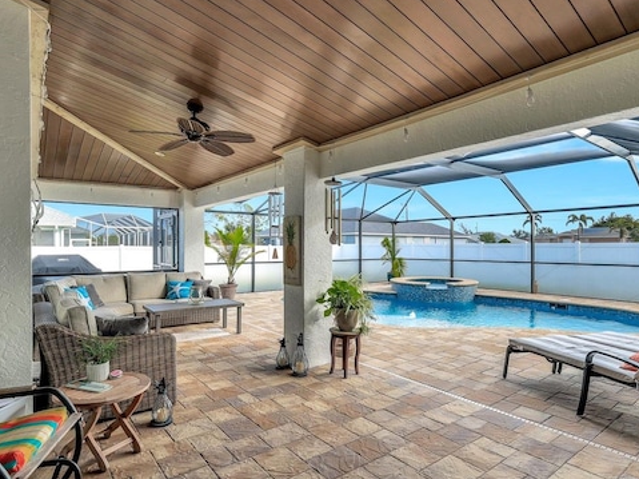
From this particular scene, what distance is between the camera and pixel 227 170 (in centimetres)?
703

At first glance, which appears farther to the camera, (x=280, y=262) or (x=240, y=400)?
(x=280, y=262)

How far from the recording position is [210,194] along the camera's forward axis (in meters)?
8.48

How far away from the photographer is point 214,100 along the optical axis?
420 cm

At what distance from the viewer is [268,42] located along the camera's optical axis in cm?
296

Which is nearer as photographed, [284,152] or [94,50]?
[94,50]

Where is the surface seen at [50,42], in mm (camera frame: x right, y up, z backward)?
(-2398, 1748, -3486)

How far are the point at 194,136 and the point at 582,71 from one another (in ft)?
11.5

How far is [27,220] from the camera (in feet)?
8.83

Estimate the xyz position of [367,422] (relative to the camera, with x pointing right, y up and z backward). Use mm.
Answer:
(394, -1510, -3129)

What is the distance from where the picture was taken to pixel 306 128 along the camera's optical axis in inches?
177

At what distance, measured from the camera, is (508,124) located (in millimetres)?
3183

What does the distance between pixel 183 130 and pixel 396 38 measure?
8.18 feet

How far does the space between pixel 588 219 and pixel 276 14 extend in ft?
34.5

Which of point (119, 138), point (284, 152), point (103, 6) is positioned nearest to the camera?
point (103, 6)

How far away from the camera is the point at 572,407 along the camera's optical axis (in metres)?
3.42

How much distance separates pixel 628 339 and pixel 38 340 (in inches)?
213

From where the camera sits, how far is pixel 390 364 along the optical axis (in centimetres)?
469

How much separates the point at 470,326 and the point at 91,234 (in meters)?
8.57

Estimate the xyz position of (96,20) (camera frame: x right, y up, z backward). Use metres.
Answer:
(-1.74, 1.70, -3.08)

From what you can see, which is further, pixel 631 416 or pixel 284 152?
pixel 284 152

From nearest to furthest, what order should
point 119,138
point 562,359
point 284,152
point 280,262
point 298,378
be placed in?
point 562,359, point 298,378, point 284,152, point 119,138, point 280,262

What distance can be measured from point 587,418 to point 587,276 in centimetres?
830
